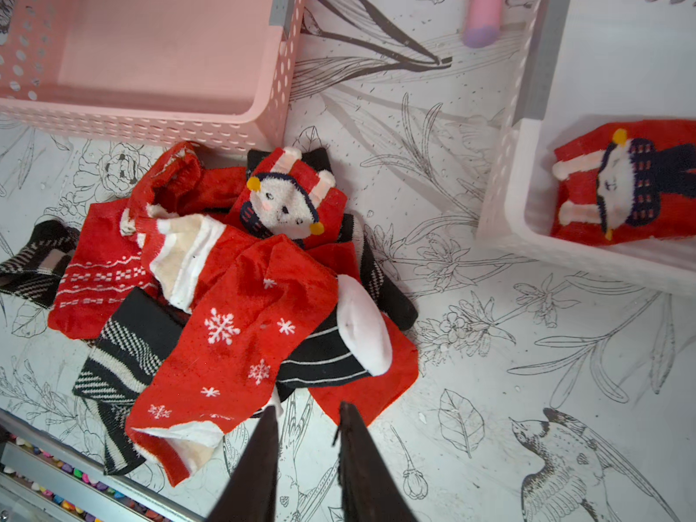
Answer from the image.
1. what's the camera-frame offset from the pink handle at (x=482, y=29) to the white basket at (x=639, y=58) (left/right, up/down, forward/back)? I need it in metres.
0.119 m to the right, 0.026 m down and 0.007 m back
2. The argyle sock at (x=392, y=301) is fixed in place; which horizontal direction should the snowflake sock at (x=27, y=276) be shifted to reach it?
right
